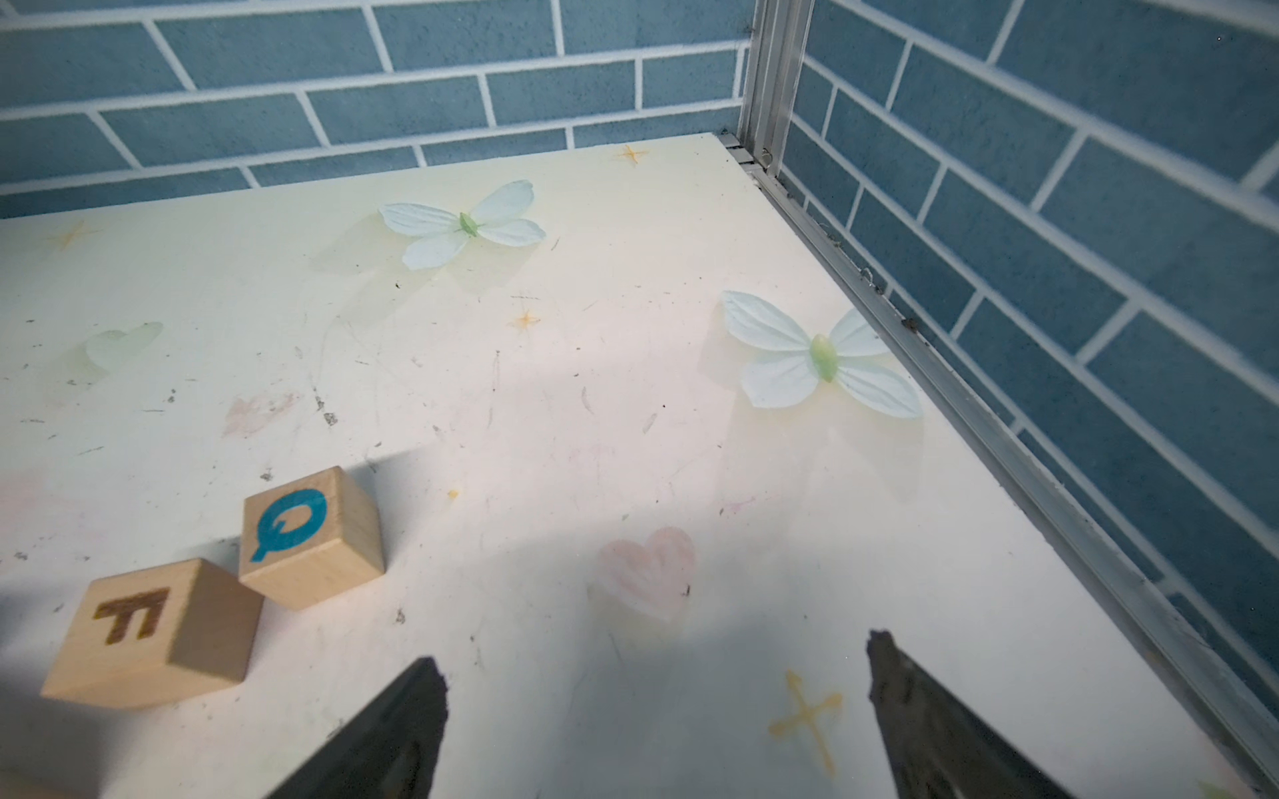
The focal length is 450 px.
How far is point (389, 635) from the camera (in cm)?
15.4
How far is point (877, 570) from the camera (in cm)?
17.2
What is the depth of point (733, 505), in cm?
18.6
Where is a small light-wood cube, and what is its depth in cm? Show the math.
Position in the image: (157, 644)
Edges: (135, 571), (163, 702)
Apparent size = sqrt((163 - 135)^2 + (702 - 571)^2) = 134 px
Real size ≈ 3.8 cm
Depth = focal length * real size / apparent size = 450 * 3.8 / 134 = 12.8 cm
